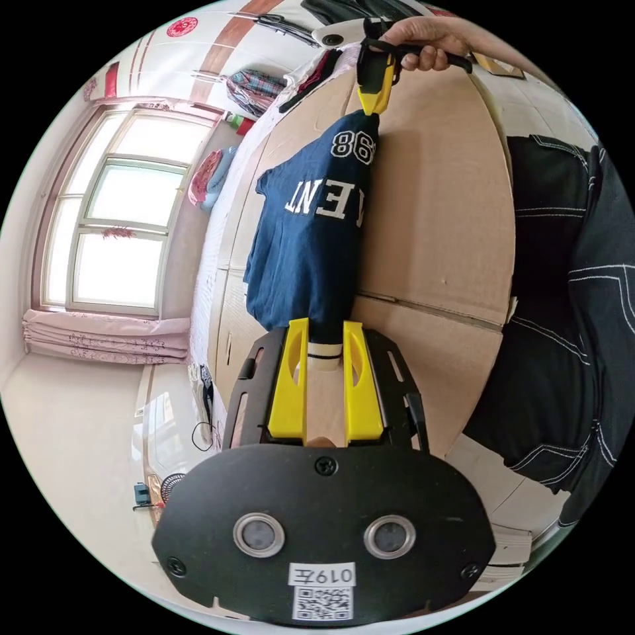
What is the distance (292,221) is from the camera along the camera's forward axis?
0.701ft

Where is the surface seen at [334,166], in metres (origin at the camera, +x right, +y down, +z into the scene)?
(0.014, -0.172, 0.161)

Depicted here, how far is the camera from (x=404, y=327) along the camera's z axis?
162 millimetres

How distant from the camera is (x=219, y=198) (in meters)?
1.425

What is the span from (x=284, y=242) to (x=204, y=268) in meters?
1.686

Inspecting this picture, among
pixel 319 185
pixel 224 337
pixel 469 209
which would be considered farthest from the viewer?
pixel 224 337

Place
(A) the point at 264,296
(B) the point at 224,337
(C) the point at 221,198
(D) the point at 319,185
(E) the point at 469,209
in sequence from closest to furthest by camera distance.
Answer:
1. (E) the point at 469,209
2. (D) the point at 319,185
3. (A) the point at 264,296
4. (B) the point at 224,337
5. (C) the point at 221,198

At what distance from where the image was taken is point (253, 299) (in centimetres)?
28.9

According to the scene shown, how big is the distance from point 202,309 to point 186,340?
116.2 centimetres

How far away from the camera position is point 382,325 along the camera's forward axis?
17.9 cm

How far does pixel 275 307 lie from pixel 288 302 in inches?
1.51

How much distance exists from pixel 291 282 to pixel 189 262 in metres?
2.450

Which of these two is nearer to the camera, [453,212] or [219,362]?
[453,212]

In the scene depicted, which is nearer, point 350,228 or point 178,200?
point 350,228

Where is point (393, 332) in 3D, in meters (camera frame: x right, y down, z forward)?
(0.068, 0.009, 0.170)

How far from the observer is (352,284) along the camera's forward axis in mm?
195

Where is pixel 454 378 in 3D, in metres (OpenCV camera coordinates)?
(0.108, 0.044, 0.125)

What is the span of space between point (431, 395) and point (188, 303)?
264.3 centimetres

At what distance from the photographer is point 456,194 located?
120 mm

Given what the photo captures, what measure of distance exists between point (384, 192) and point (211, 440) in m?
1.358

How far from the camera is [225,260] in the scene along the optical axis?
685 mm

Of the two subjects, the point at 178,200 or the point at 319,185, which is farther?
the point at 178,200

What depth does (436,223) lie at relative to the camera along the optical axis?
5.44 inches
